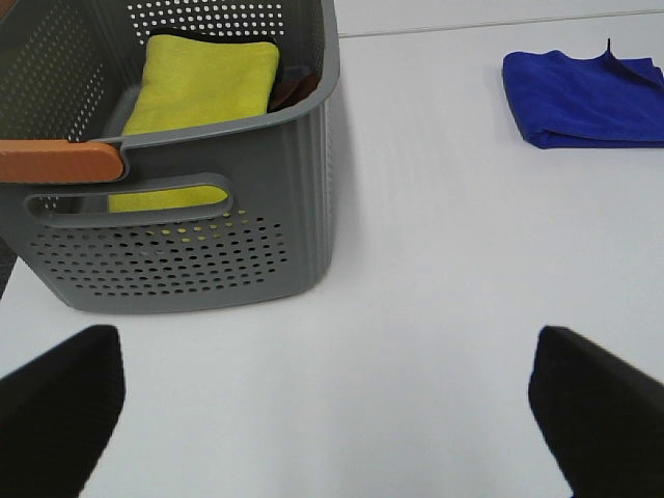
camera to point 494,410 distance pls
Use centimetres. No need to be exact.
Approximately 35 cm.
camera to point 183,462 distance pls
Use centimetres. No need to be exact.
Approximately 34 cm.
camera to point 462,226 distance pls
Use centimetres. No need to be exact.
Approximately 45 cm.
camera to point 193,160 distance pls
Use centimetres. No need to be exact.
Approximately 27 cm.
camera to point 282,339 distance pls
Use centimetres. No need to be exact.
Approximately 39 cm.
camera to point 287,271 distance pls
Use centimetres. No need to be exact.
Approximately 38 cm.
